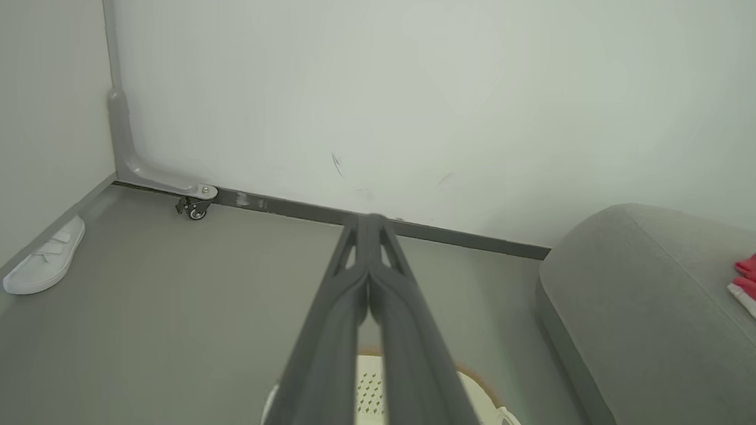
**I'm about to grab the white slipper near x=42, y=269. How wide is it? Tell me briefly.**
Around 60 millimetres, I'd say.

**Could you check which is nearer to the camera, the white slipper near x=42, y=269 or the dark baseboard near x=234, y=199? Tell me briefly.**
The white slipper is closer.

